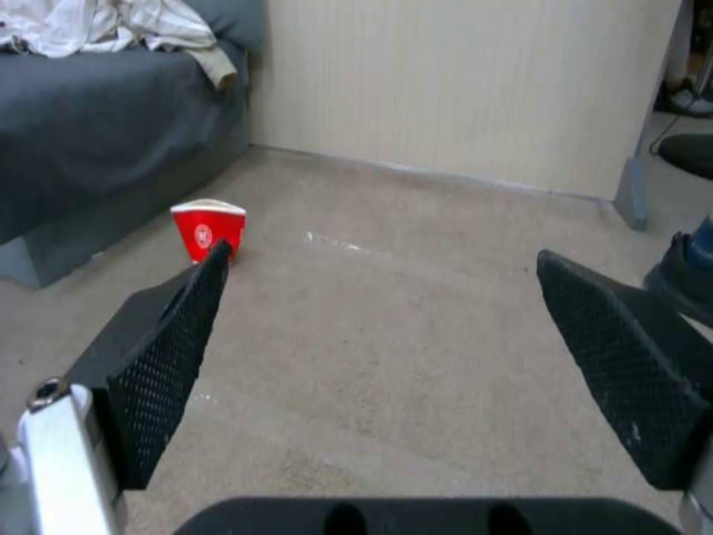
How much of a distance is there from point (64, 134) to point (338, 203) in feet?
1.936

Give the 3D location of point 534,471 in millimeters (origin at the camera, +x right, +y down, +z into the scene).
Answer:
(224, 195, 460)

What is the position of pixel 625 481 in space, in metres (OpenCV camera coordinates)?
(0.335, 0.202, 0.452)

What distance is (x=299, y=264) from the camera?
2.568 feet

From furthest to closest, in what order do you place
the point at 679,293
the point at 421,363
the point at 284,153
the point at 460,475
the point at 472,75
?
the point at 284,153 > the point at 472,75 > the point at 679,293 > the point at 421,363 > the point at 460,475

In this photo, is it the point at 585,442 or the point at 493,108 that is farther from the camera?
the point at 493,108

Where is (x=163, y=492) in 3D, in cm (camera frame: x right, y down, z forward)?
(-23.5, 20.2, 43.1)

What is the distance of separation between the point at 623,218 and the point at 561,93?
0.307 metres

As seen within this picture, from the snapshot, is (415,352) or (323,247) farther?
(323,247)

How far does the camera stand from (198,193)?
1.018 m

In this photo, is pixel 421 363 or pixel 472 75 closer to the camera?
pixel 421 363

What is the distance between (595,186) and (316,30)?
89.4 centimetres

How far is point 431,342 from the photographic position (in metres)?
0.625

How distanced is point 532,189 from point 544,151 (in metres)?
0.091

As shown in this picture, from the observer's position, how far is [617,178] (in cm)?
102.3

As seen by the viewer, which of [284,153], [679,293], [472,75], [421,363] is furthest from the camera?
[284,153]

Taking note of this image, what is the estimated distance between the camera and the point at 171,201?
954mm

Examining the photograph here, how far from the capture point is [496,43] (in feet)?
3.229

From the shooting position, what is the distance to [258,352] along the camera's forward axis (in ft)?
1.962

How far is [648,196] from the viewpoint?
43.12 inches

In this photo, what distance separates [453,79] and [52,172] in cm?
95.6

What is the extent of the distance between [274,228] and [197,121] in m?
0.295

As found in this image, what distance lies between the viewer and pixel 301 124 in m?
1.227
